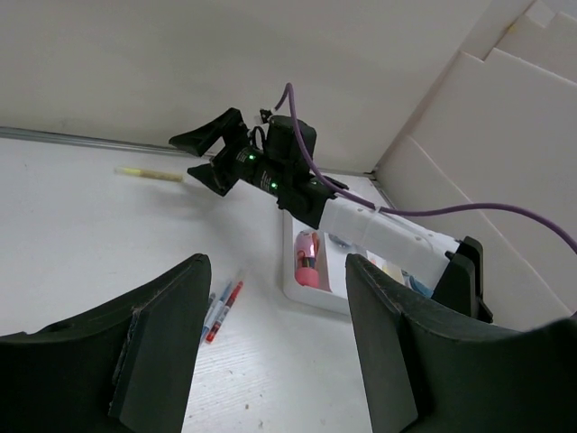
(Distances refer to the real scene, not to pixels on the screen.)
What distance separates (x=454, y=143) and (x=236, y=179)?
59.0 cm

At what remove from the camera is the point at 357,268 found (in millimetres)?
123

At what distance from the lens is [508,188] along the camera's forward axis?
2.537ft

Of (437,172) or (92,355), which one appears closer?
(92,355)

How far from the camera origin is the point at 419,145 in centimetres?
96.6

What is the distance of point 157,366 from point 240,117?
0.522 metres

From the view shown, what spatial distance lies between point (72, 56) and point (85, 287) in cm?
35.8

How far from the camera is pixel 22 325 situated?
388 millimetres

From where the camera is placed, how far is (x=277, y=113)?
0.773 meters

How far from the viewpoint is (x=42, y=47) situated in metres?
0.514

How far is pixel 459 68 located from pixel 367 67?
267 millimetres

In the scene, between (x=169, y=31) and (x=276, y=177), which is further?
(x=169, y=31)

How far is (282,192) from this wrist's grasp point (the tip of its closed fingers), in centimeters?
37.3

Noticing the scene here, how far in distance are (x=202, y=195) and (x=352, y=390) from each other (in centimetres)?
42.1

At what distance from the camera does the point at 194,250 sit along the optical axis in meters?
0.565

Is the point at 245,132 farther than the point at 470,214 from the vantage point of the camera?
No

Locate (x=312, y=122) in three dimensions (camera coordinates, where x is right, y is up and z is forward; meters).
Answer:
(0.051, 0.235, 0.834)

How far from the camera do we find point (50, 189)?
523 mm

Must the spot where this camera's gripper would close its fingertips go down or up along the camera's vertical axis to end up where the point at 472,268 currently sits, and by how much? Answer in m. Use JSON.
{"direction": "down", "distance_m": 0.038}

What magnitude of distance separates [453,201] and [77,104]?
0.836 metres

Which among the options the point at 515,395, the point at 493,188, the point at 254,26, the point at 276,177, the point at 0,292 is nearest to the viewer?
the point at 515,395

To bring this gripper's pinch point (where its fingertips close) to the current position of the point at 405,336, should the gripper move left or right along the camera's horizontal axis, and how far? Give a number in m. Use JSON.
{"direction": "right", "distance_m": 0.029}

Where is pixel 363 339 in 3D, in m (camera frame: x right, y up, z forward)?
(0.023, -0.038, 0.113)

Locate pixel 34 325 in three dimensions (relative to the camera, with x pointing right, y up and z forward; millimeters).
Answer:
(-289, -116, 393)

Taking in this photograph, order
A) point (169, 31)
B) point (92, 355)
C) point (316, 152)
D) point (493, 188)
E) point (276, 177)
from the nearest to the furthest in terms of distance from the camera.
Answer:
point (92, 355), point (276, 177), point (169, 31), point (493, 188), point (316, 152)

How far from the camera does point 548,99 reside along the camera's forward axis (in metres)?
0.708

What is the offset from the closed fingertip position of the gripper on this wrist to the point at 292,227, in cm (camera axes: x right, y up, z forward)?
(0.9, 0.5, 50.7)
